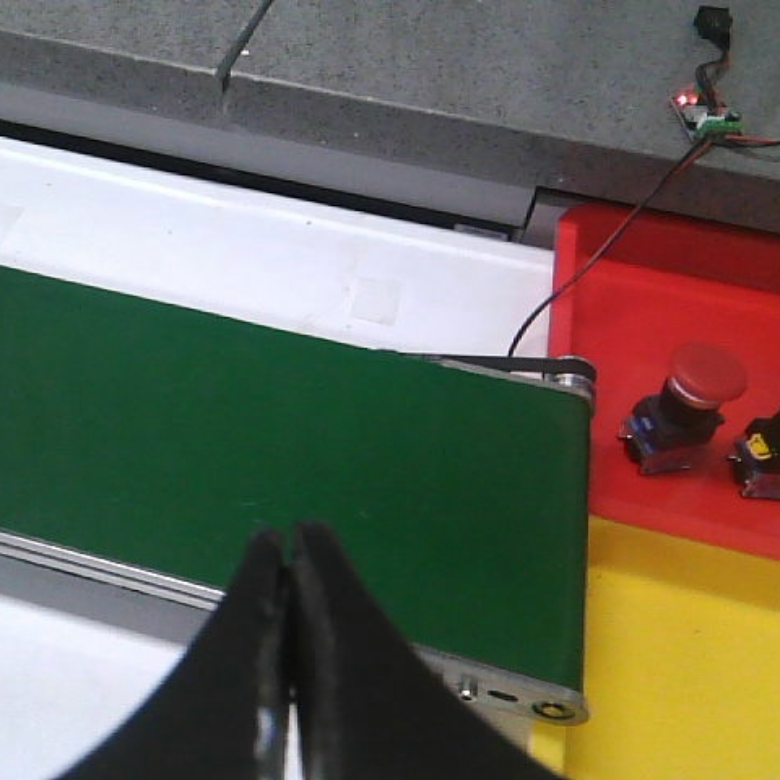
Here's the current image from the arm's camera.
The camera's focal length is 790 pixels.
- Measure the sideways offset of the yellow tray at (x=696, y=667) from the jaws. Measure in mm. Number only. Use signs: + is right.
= 194
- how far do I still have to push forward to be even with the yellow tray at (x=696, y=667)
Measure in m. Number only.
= 0.208
